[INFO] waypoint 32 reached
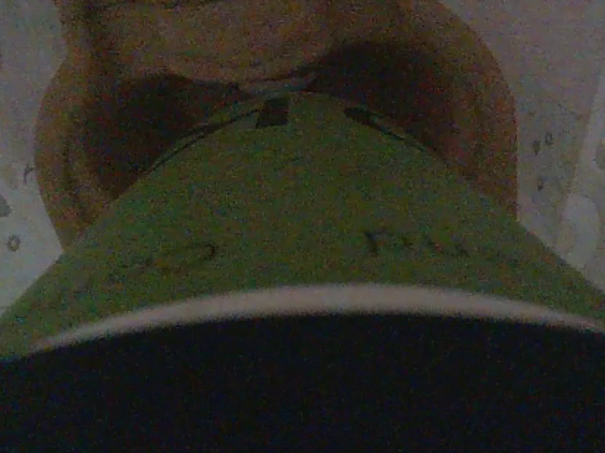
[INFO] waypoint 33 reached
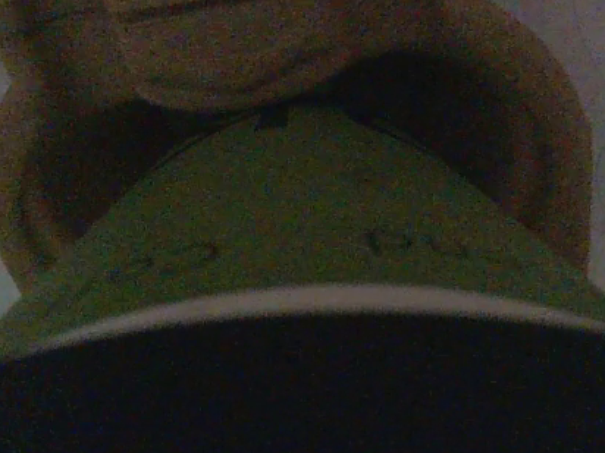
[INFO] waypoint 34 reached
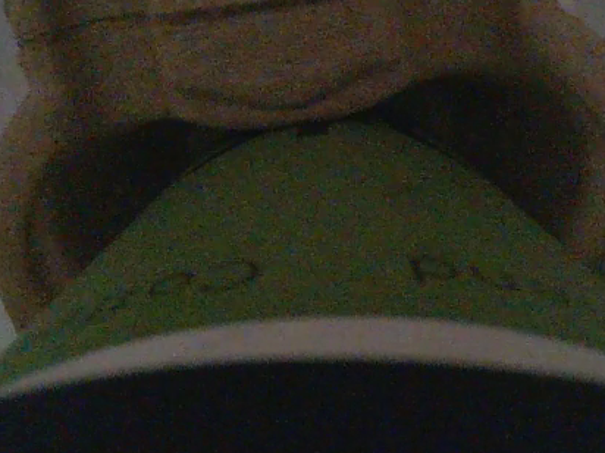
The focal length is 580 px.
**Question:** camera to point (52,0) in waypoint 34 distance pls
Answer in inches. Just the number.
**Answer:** 3.3

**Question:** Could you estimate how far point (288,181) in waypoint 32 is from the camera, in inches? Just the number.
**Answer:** 2.8

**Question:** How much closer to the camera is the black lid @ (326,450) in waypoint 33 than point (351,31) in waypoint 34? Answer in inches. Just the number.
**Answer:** 1.5

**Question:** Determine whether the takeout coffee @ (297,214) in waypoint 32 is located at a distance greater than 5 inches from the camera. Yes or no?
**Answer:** no

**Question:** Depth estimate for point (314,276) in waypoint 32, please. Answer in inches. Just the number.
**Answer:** 2.0

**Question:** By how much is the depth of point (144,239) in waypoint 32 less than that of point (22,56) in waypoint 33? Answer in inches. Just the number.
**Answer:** 1.2

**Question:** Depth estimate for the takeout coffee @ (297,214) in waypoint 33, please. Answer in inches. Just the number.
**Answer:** 2.6

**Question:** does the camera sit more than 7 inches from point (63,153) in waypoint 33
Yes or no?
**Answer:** no

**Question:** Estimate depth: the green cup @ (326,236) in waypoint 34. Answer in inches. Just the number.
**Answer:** 2.4

